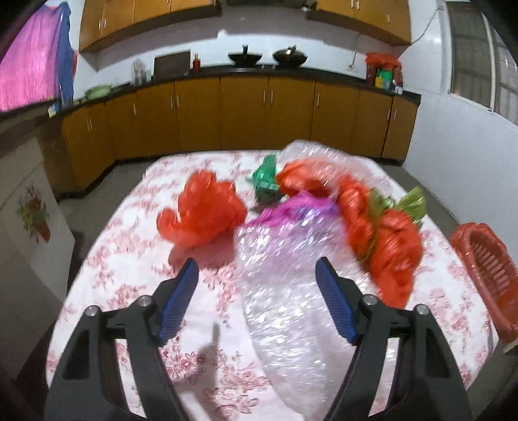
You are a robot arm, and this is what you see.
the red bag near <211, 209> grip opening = 2.3in
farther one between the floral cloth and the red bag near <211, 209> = The red bag
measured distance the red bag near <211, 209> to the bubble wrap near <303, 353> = 5.6in
